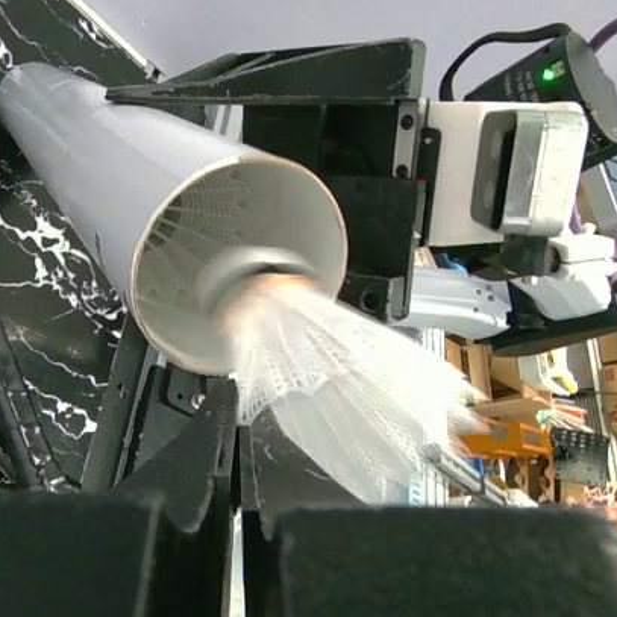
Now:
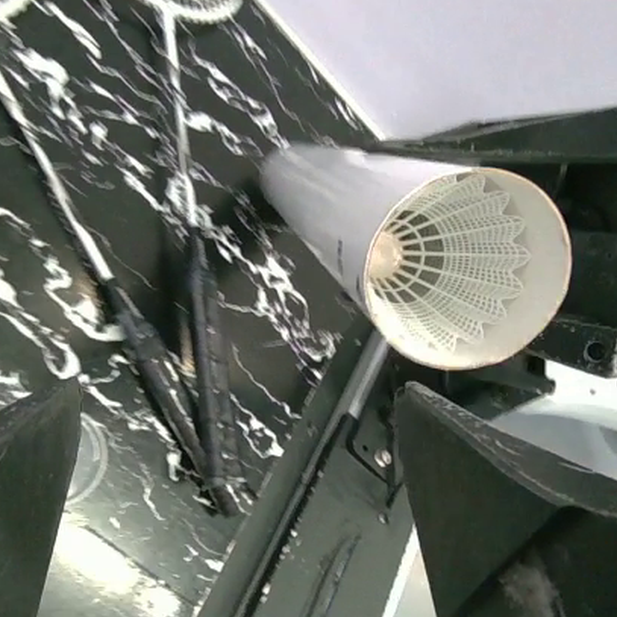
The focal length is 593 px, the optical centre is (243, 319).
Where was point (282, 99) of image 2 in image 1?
[12, 19]
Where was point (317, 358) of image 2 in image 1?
[112, 316]
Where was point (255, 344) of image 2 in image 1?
[42, 319]
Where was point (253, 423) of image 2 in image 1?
[60, 406]
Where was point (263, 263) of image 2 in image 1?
[31, 225]
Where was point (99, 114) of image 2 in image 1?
out of view
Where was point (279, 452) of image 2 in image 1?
[93, 427]
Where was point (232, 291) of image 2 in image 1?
[2, 267]
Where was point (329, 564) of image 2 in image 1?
hidden
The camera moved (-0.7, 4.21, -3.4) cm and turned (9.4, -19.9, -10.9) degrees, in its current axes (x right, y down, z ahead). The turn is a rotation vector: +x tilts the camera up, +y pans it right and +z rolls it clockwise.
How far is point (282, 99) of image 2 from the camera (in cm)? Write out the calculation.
Match in image 1: (12, 19)
Lens distortion: small
Corrected for the turn = (12, 19) rotated by (-9.4, 19.9, 10.9) degrees = (280, 130)
Shift in y = 130 - 99 = 31 px
Pixels from centre = 130 - 319 = -189 px
Depth = (focal length · move down - pixels from centre · move ahead) / shift = (593 · 4.21 - (-189) · (-3.4)) / 31 = (2496.53 - 642.6) / 31 = 1853.93 / 31 = 59.8 cm
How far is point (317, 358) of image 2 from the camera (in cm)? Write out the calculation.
Match in image 1: (112, 316)
Lens distortion: small
Corrected for the turn = (112, 316) rotated by (-9.4, 19.9, 10.9) degrees = (313, 409)
Shift in y = 409 - 358 = 51 px
Pixels from centre = 409 - 319 = 90 px
Depth = (focal length · move down - pixels from centre · move ahead) / shift = (593 · 4.21 - 90 · (-3.4)) / 51 = (2496.53 - (-306)) / 51 = 2802.53 / 51 = 55.0 cm
